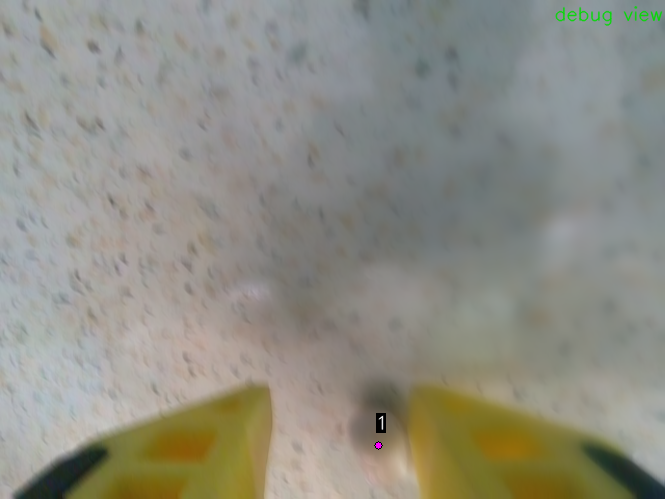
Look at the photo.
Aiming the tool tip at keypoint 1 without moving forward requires 0.4 inches right and 0.5 inches down.
